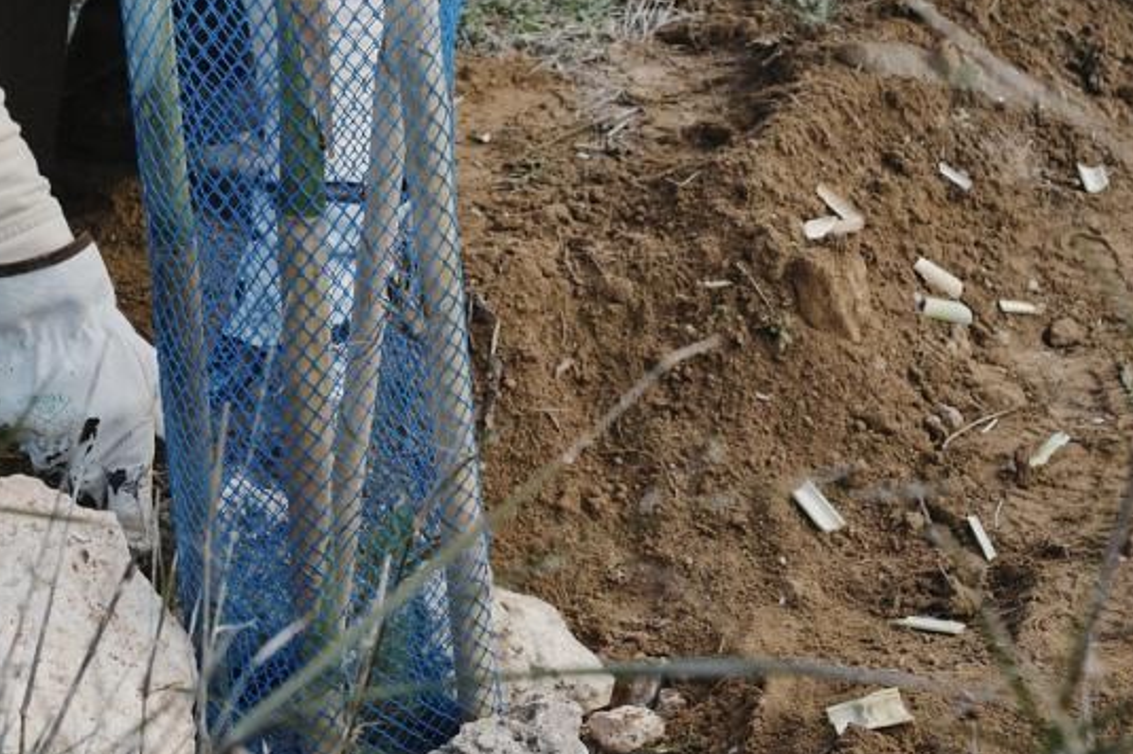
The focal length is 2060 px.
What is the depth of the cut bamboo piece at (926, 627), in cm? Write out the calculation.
Endpoints: (895, 620), (967, 630)
Real size ~ 8.6 cm
Size in pixels = sqrt((967 - 895)**2 + (630 - 620)**2) = 73 px
Depth = focal length * real size / size in pixels = 2060 * 8.6 / 73 = 242.7 cm
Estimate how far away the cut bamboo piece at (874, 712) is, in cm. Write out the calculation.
Endpoints: (827, 720), (907, 704)
Real size ~ 9.0 cm
Size in pixels = sqrt((907 - 827)**2 + (720 - 704)**2) = 82 px
Depth = focal length * real size / size in pixels = 2060 * 9.0 / 82 = 226.1 cm
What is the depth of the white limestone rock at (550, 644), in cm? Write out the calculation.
Endpoints: (519, 592), (519, 703)
Real size ~ 12.5 cm
Size in pixels = 703 - 592 = 111 px
Depth = focal length * real size / size in pixels = 2060 * 12.5 / 111 = 232.0 cm
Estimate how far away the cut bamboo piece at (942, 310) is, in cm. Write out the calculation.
Endpoints: (916, 305), (974, 316)
Real size ~ 8.3 cm
Size in pixels = sqrt((974 - 916)**2 + (316 - 305)**2) = 59 px
Depth = focal length * real size / size in pixels = 2060 * 8.3 / 59 = 289.8 cm
